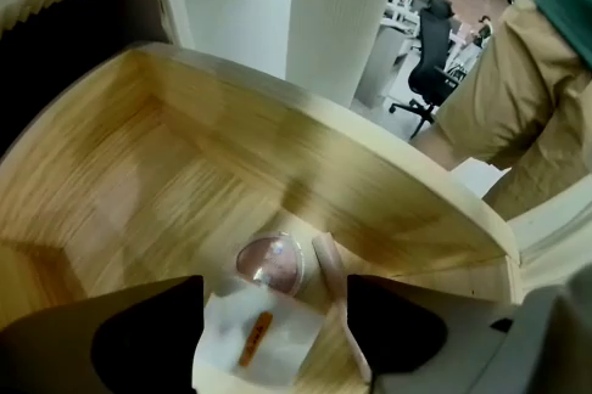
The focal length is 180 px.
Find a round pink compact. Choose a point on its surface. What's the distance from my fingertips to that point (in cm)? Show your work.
Where the fingertips would meet: pixel (288, 273), depth: about 11.0 cm
Round pink compact: pixel (269, 263), depth: about 13.2 cm
Ahead = object depth - fingertip depth = 13.2 - 11.0 = 2.2 cm
Right of the fingertips: about -1.3 cm
Down from the fingertips: about 0.2 cm
Total distance = sqrt(ahead^2 + right^2 + down^2) = sqrt(2.2^2 + (-1.3)^2 + 0.2^2) = 2.6 cm
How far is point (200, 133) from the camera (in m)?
0.135
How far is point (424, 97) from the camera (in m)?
1.162
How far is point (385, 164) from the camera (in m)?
0.061
